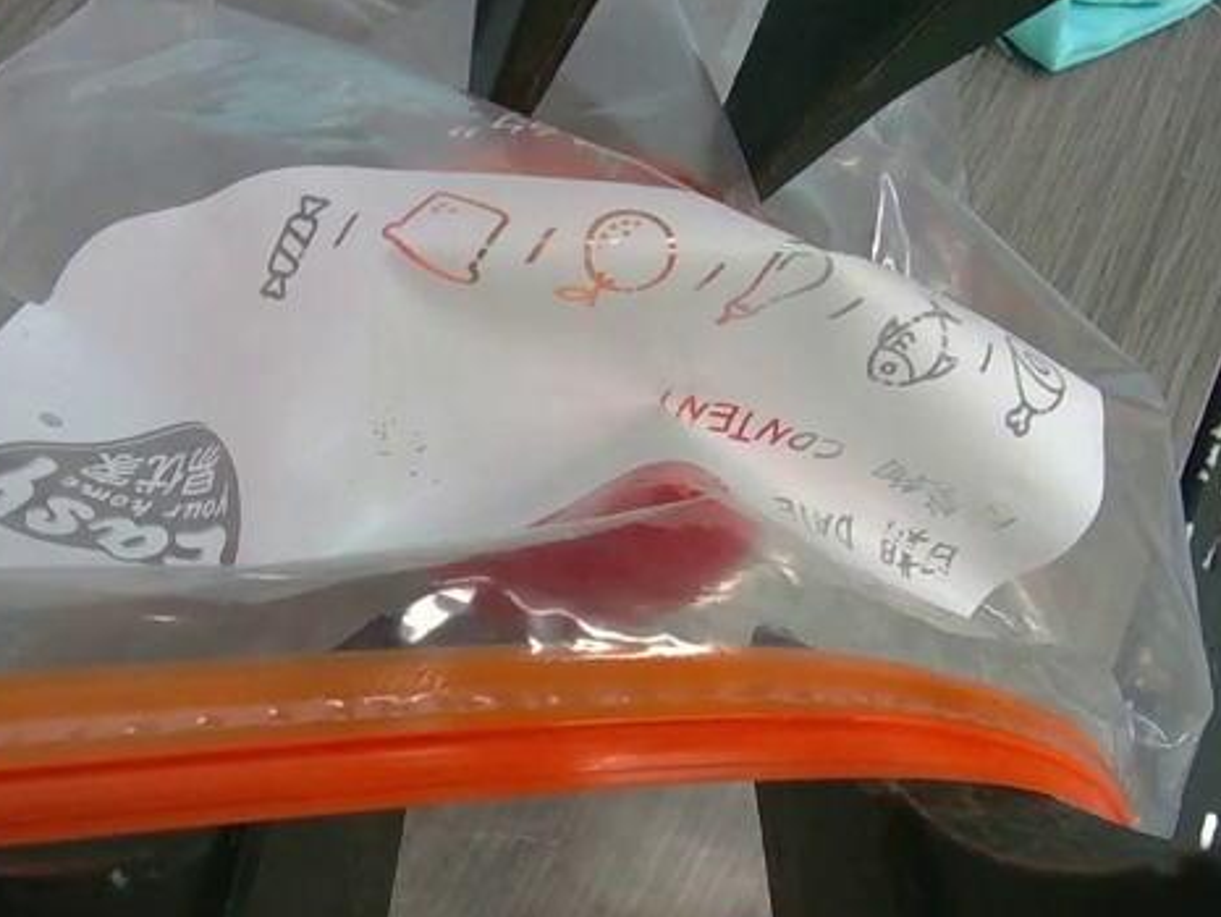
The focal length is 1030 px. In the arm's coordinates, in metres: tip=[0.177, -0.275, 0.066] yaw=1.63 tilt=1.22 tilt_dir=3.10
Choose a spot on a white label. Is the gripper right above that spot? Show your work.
White label: at (313, 362)
Going straight down, the gripper lands at: (580, 642)
Gap right in the picture ≈ -0.040 m
Gap up in the picture ≈ 0.016 m
Picture right, in the arm's axes = (cos(yaw), sin(yaw)) = (cos(1.63), sin(1.63)) = (-0.059, 0.998)
Picture up, in the arm's axes = (-sin(yaw), cos(yaw)) = (-0.998, -0.059)
Move = gap right · picture right + gap up · picture up = -0.040 · (-0.059, 0.998) + 0.016 · (-0.998, -0.059) = (-0.014, -0.041) m
Target = tip + move = (0.177, -0.275) + (-0.014, -0.041) = (0.163, -0.316) m
Distance to move = √((-0.014)² + (-0.041)²) = 0.043 m
Lined up (within 0.02 m)? 0.043 ≥ 0.02, so no
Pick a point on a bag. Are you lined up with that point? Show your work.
Bag: at (276, 430)
Going straight down, the gripper lands at: (580, 642)
Gap right in the picture ≈ -0.042 m
Gap up in the picture ≈ 0.011 m
Picture right, in the arm's axes = (cos(yaw), sin(yaw)) = (cos(1.63), sin(1.63)) = (-0.059, 0.998)
Picture up, in the arm's axes = (-sin(yaw), cos(yaw)) = (-0.998, -0.059)
Move = gap right · picture right + gap up · picture up = -0.042 · (-0.059, 0.998) + 0.011 · (-0.998, -0.059) = (-0.009, -0.043) m
Target = tip + move = (0.177, -0.275) + (-0.009, -0.043) = (0.168, -0.318) m
Distance to move = √((-0.009)² + (-0.043)²) = 0.044 m
Lined up (within 0.02 m)? 0.044 ≥ 0.02, so no
